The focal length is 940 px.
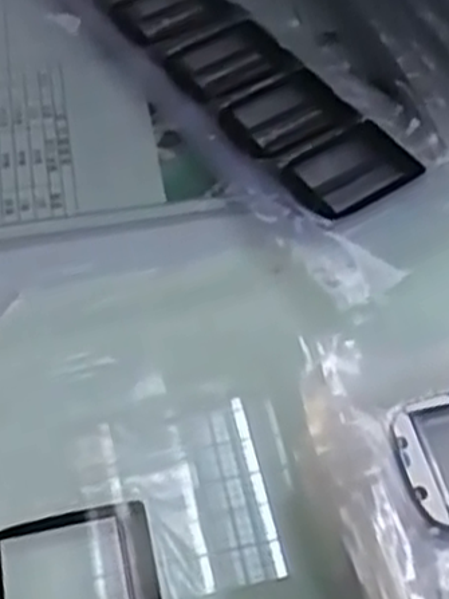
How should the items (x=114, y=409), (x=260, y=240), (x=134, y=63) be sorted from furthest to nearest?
1. (x=134, y=63)
2. (x=260, y=240)
3. (x=114, y=409)

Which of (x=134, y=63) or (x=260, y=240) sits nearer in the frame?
(x=260, y=240)

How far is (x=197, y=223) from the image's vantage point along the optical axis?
0.369m

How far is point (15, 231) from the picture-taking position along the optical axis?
0.362 m

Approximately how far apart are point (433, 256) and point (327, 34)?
142mm

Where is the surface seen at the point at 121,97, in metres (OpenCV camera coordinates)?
(-0.045, -0.089, 0.405)

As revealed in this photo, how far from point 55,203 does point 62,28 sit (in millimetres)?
106

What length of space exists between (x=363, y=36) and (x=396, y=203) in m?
0.101

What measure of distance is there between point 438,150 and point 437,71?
3.4cm

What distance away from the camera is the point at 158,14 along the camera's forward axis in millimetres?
424

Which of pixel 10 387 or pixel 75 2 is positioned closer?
pixel 10 387

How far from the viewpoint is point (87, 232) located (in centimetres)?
36.4

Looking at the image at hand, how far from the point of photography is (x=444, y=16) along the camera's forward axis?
0.375 m

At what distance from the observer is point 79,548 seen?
290mm

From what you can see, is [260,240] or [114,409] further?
[260,240]

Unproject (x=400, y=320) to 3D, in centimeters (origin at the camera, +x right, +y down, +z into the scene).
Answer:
(6.5, 0.8, 34.9)

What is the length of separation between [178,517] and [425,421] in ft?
0.283

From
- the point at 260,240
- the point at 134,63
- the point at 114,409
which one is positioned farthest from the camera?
the point at 134,63

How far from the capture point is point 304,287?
0.348 metres

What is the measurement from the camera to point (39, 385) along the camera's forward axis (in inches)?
12.75

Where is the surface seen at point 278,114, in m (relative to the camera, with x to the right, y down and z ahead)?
(0.023, -0.078, 0.391)

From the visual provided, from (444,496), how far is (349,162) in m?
0.169

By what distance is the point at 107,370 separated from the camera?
0.329 meters
